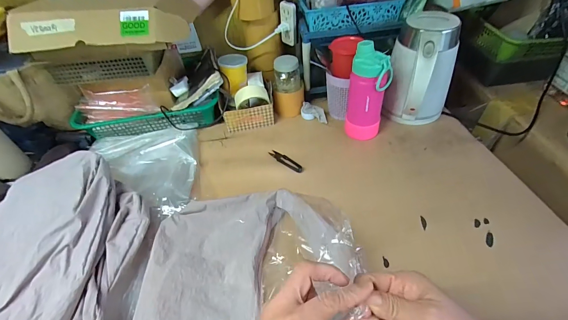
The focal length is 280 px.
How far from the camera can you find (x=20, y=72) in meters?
0.622

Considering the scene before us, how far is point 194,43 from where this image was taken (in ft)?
2.597

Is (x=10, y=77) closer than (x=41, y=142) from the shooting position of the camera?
Yes

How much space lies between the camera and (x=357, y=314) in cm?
24.5

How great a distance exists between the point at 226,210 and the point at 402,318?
342 mm

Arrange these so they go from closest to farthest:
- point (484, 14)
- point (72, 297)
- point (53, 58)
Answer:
point (72, 297) → point (53, 58) → point (484, 14)

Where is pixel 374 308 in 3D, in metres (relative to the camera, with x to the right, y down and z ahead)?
(0.081, 0.134, 0.253)

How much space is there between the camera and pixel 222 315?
0.393 meters

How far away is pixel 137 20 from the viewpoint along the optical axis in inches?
20.14

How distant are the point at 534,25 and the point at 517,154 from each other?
345 mm

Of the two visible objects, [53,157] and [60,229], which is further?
[53,157]

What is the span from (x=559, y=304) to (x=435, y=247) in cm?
16.6

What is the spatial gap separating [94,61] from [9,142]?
267 mm

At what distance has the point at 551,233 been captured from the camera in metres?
0.457

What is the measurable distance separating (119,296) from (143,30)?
45.0cm

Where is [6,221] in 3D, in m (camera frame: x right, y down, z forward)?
(-0.486, 0.107, 0.490)

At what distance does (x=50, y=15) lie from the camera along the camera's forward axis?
50.7 centimetres

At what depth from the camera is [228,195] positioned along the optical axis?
0.573 m

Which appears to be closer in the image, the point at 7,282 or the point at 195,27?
the point at 7,282

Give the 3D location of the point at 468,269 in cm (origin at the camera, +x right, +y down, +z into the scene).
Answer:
(28.7, 17.0, 43.8)

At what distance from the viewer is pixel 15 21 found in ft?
1.663

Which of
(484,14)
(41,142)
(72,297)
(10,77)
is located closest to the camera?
(72,297)

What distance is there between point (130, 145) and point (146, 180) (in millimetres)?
141
